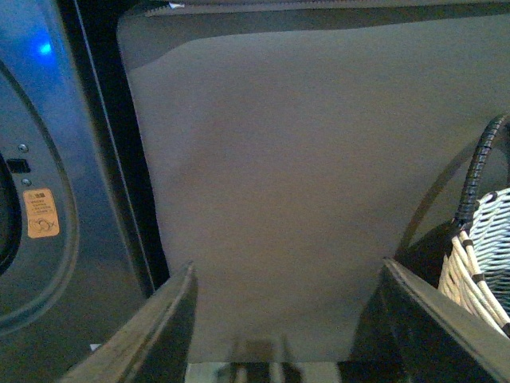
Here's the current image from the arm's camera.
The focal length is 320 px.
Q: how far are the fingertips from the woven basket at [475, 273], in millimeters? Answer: 195 mm.
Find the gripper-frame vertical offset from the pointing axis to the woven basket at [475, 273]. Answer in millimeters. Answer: Down 89 mm.
